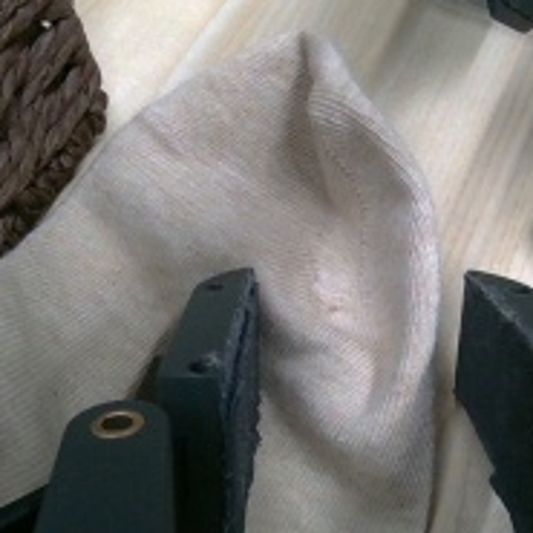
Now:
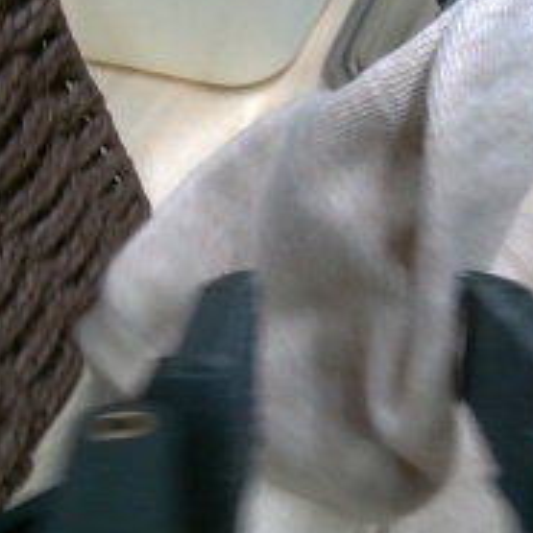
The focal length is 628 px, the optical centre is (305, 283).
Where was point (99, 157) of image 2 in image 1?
out of view
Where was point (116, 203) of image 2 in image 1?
[41, 70]
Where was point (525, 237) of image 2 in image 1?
out of view
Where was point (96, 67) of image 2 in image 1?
out of view
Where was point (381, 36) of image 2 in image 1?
out of view
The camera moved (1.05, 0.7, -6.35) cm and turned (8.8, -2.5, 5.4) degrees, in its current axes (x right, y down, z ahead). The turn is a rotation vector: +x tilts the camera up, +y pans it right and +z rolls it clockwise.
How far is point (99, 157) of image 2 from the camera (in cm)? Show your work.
Same point in image 1: out of view, so can't triangulate
Estimated depth ≈ 16.2 cm
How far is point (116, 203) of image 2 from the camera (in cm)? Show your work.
Same point in image 1: (41, 70)
Lens distortion: small
With the camera's turn undone = (41, 70) rotated by (-8.8, 2.5, -5.4) degrees = (68, 198)
Parallax in x = 68 - 116 = -48 px
Pixels from centre = 68 - 305 = -237 px
Depth = (focal length * move right - pixels from centre * move ahead) / parallax = (628 * 1.05 - (-237) * (-6.35)) / (-48) = (659.4 - 1504.95) / (-48) = -845.55 / (-48) = 17.6 cm
